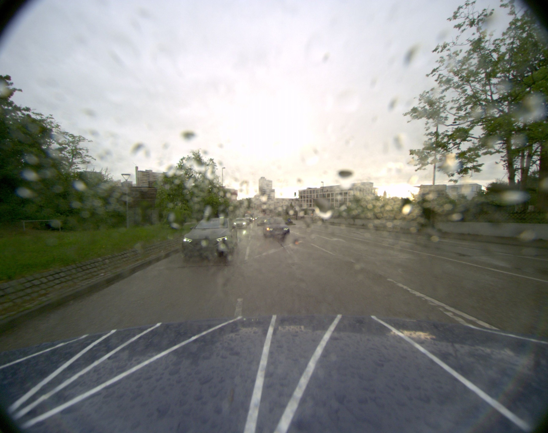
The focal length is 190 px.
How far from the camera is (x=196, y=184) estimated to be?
4013 centimetres

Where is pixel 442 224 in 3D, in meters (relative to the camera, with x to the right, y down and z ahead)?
(14.01, 0.51, 16.07)

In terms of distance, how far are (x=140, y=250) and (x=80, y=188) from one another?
18.2 meters

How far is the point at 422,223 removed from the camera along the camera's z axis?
1771cm

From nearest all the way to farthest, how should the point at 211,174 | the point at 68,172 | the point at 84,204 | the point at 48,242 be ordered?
the point at 48,242 → the point at 84,204 → the point at 68,172 → the point at 211,174

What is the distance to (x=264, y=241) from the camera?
12.4 metres

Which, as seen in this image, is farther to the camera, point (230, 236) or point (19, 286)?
point (230, 236)

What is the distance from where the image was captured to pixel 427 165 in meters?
13.5

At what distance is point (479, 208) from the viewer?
1913cm

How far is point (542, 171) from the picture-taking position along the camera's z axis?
1991cm

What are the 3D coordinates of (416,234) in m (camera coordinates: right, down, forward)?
(11.55, 1.31, 15.75)

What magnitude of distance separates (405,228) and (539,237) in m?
9.79

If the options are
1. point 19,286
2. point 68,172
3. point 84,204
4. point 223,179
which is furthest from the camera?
point 223,179

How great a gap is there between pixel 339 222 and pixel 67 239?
3656 cm

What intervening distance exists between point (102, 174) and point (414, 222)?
118ft

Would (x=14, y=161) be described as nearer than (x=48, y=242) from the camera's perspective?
No

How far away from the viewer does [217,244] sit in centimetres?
734

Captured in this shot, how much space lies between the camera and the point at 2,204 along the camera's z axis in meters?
12.8

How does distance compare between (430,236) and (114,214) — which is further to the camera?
(114,214)

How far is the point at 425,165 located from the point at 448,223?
5711mm

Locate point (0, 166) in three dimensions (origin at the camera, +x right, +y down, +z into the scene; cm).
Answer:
(-1794, -343, 1257)

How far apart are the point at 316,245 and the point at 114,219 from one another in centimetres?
2296

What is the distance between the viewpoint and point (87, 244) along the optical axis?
6.67m
